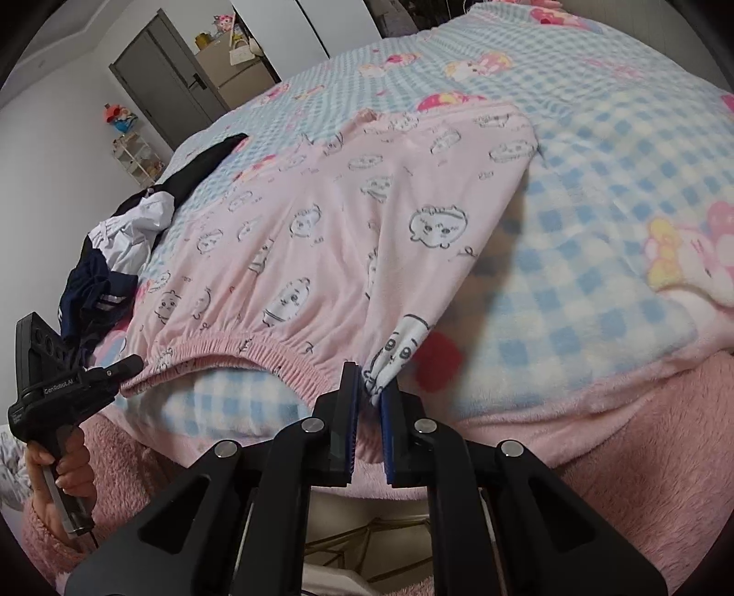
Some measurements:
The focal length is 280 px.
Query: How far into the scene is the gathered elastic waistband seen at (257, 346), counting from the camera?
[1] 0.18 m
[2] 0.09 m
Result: 1
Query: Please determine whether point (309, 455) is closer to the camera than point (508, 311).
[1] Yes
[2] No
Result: 1
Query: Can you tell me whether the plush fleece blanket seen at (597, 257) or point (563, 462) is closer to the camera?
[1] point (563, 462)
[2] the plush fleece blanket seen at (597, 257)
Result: 1
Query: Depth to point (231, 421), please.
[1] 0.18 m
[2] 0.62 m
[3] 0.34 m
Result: 1
